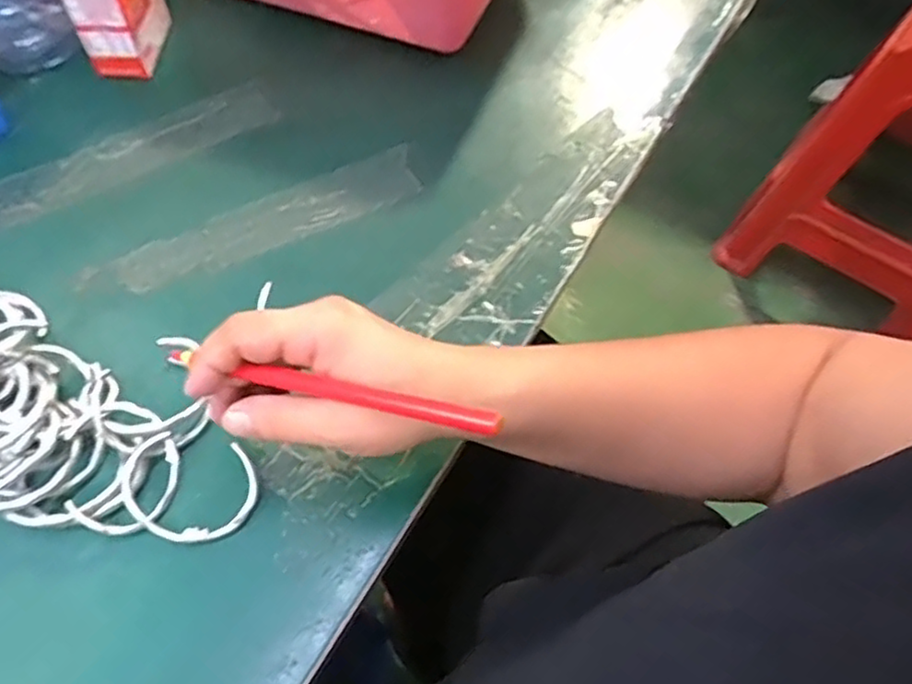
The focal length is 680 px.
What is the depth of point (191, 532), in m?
0.34
